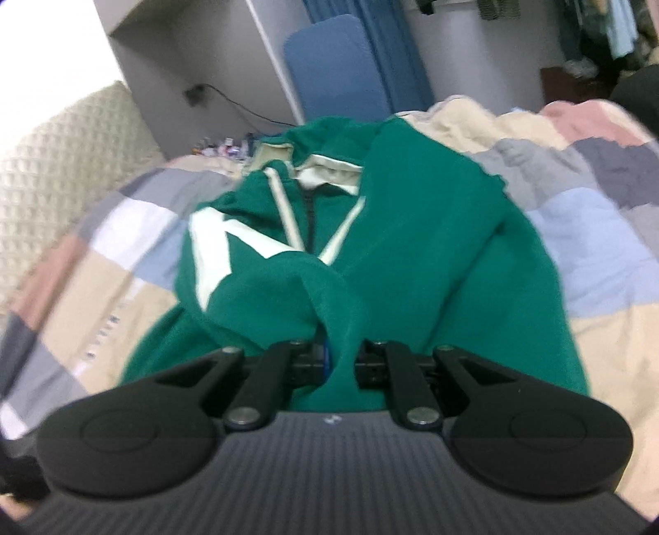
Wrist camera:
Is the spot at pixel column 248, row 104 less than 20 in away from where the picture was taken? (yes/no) no
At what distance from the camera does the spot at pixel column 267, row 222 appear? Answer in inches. 17.2
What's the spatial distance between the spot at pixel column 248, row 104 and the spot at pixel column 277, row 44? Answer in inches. 12.7
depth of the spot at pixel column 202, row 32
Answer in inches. 41.2
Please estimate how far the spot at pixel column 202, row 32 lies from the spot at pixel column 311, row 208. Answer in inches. 51.2
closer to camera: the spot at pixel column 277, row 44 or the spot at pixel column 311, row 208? spot at pixel column 311, row 208
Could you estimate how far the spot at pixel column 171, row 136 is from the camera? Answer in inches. 45.1
